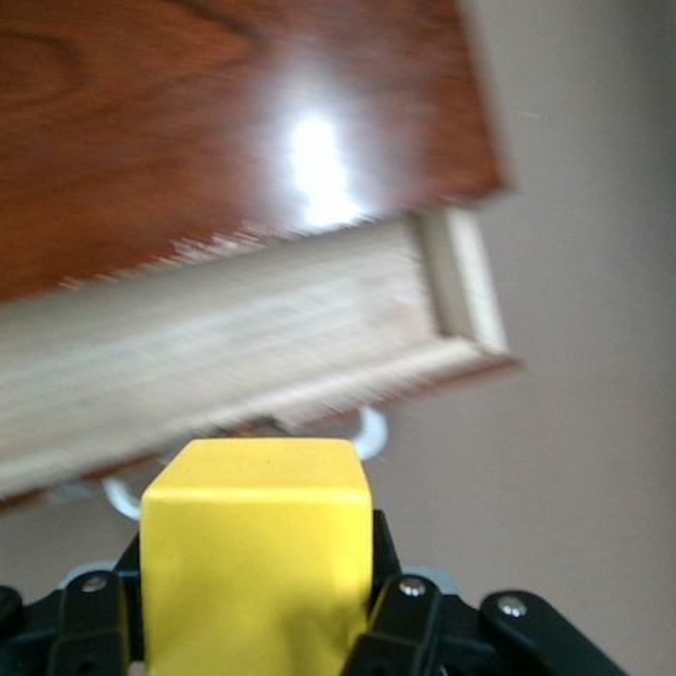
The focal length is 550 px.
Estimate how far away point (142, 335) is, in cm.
34.3
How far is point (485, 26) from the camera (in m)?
0.515
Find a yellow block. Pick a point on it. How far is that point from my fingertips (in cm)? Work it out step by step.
Where the fingertips would meet: pixel (271, 538), depth ≈ 16.4 cm
Yellow block: pixel (258, 524), depth ≈ 11.8 cm
Ahead = object depth - fingertip depth = 11.8 - 16.4 = -4.6 cm
Right of the fingertips ≈ 0.0 cm
Down from the fingertips ≈ -2.0 cm
Distance = √(ahead² + right² + down²) = √((-4.6)² + 0.0² + (-2.0)²) = 5.0 cm
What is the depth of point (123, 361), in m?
0.341
